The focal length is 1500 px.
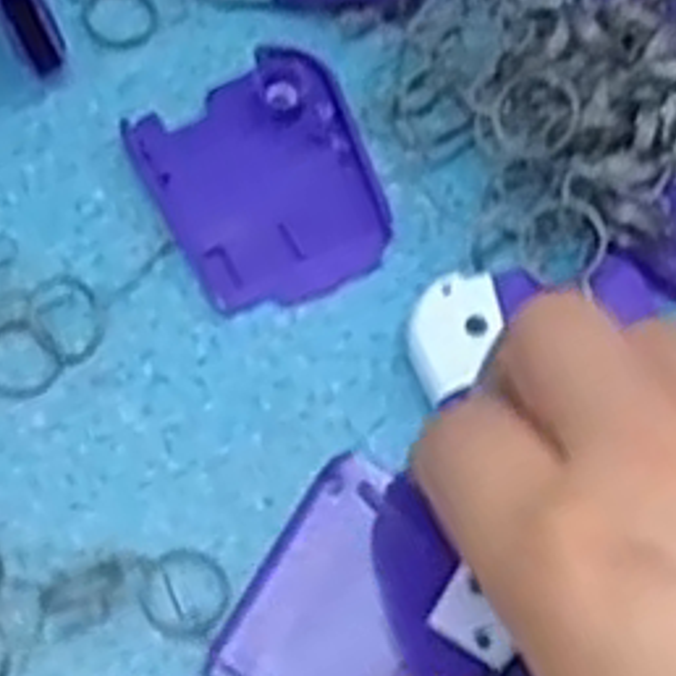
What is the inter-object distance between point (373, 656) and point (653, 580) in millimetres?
78

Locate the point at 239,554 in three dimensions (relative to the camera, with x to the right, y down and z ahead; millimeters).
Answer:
(-20, 45, 310)

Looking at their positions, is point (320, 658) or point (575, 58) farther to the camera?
point (575, 58)

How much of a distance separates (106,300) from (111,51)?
0.230 ft

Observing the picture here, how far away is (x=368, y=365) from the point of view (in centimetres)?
33.5

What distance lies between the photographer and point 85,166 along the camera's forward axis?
0.353 m

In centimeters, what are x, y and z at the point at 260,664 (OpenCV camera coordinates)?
(-1.5, 6.4, 29.0)

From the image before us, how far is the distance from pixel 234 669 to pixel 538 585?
7.7 cm

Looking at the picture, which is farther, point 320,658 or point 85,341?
point 85,341

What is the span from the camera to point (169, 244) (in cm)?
34.5

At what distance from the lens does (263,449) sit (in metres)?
0.323

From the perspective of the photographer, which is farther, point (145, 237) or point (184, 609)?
point (145, 237)

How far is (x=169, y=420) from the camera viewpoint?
12.76 inches

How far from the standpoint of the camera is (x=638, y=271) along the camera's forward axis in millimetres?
337

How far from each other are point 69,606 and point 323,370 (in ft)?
0.258

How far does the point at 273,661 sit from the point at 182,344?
7.9 centimetres

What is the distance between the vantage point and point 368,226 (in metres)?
0.351

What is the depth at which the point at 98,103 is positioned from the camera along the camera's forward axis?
362mm

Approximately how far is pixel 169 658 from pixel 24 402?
66mm

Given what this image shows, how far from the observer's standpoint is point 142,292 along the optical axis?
13.33 inches

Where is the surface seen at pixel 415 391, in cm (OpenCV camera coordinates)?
(1.7, 1.2, 33.2)
